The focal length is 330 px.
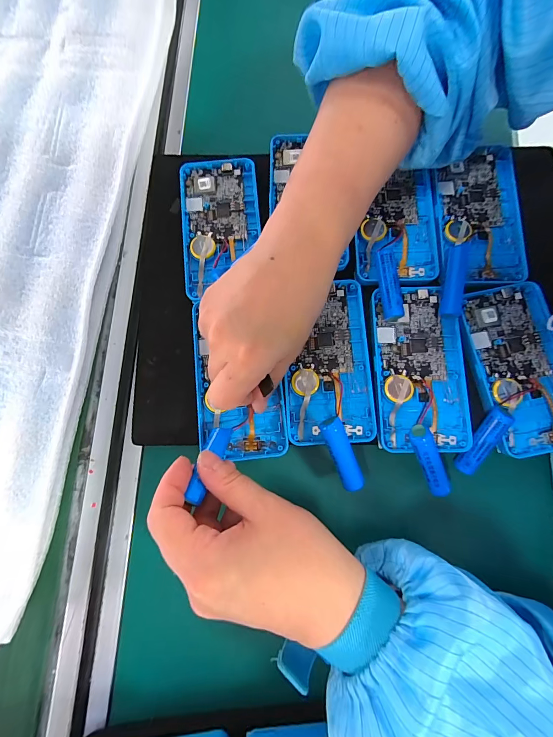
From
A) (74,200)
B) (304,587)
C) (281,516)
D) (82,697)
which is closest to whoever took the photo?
(304,587)

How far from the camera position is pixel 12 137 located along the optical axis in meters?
0.282

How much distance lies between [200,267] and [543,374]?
10.58 inches

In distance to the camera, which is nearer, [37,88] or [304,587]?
[304,587]

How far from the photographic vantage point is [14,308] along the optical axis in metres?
0.250

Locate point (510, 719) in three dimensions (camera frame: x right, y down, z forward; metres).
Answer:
(0.093, 0.140, 0.132)

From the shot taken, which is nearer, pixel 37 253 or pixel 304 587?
pixel 304 587

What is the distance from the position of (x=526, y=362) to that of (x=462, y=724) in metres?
0.211

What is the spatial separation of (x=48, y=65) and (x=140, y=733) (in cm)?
53.3

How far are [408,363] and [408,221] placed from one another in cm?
11.8

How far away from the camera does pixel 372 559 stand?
196mm

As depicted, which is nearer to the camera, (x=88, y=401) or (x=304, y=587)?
(x=304, y=587)

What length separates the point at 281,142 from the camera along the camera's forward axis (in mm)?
280

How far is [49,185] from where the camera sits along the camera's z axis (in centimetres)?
27.3

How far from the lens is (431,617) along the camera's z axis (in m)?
0.138

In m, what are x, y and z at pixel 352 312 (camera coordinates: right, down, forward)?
(0.058, -0.043, 0.253)

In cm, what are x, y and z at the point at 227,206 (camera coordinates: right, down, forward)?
(-4.0, -13.3, 27.1)

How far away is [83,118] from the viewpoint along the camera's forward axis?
28.4cm

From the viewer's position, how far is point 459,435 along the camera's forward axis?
0.234m

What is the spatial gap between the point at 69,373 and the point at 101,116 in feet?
0.728

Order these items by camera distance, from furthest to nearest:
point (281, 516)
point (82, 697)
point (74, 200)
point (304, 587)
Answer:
point (74, 200) > point (82, 697) > point (281, 516) > point (304, 587)

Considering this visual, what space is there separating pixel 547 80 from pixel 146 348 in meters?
0.298

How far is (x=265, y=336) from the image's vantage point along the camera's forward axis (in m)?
0.177
